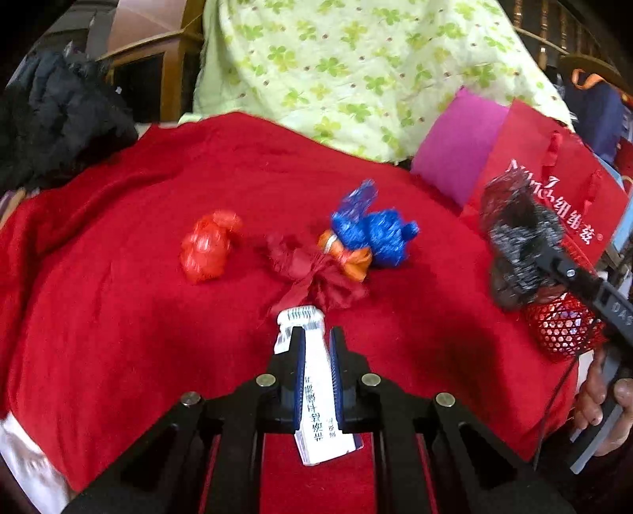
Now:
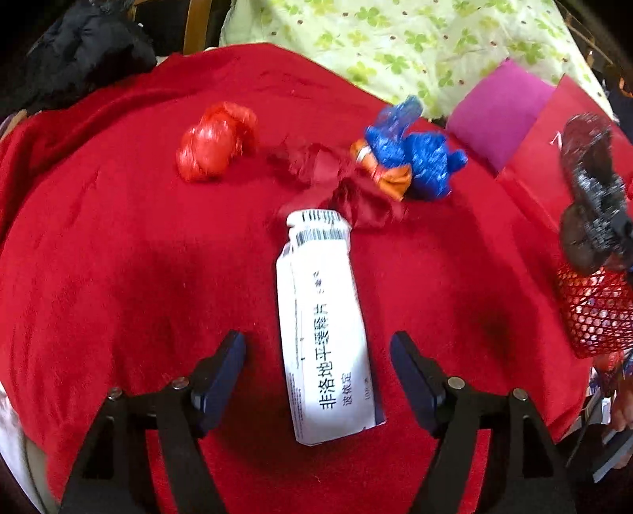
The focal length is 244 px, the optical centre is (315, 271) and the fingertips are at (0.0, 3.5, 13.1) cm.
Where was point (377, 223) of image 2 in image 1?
[344, 305]
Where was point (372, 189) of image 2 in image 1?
[338, 280]
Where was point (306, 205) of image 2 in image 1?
[289, 304]
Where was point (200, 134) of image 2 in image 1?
[199, 245]
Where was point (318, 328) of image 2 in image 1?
[307, 392]
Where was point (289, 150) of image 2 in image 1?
[270, 248]
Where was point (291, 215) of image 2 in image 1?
[280, 314]
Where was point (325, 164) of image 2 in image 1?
[300, 260]
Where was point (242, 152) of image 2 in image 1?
[233, 249]
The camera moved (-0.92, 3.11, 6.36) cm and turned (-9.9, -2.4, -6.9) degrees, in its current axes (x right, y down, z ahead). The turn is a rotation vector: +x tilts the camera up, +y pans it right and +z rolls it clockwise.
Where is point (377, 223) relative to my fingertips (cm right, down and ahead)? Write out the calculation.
Match in image 1: (344, 305)
Lens distortion: small
With the camera's turn undone = (344, 305) rotated by (9.9, 2.4, 6.9) degrees = (352, 267)
Shift in y = 267 - 223 = 44 px
Pixels from centre = 267 - 271 = -4 px
Depth = (focal length * move down - pixels from centre * move ahead) / shift = (244 * 3.11 - (-4) * 6.36) / 44 = (758.84 - (-25.44)) / 44 = 784.28 / 44 = 17.8 cm
Right of the camera = (x - centre x) * depth / focal length = (377 - 315) * 17.8 / 244 = 4.5 cm
Down from the camera = (y - centre y) * depth / focal length = (223 - 271) * 17.8 / 244 = -3.5 cm
From the fingertips = (right, down, depth) - fingertips = (4.5, -3.5, 17.8) - (0.0, 3.5, 13.1) = (4.5, -7.0, 4.7) cm
Between the fingers? no
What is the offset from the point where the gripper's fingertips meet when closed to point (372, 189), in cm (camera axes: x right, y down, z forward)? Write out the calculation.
Match in image 1: (338, 280)
Lens distortion: too large to triangulate
Depth by eye ≈ 17.0 cm
Right of the camera ≈ 4.2 cm
Down from the camera ≈ -6.1 cm
From the fingertips = (right, down, depth) - fingertips = (4.2, -6.1, 17.0) - (0.0, 3.5, 13.1) = (4.2, -9.6, 3.9) cm
Between the fingers? no
